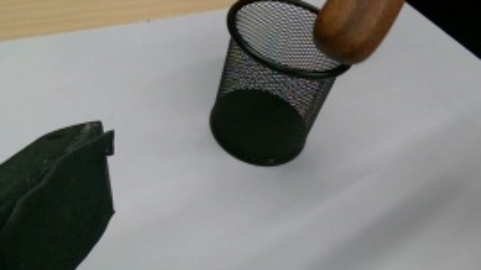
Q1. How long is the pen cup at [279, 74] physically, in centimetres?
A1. 12.6cm

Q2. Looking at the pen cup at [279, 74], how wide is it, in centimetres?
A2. 7.4cm

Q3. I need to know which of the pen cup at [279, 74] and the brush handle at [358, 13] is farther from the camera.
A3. The pen cup

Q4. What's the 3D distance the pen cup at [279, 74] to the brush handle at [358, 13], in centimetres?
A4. 8.7cm

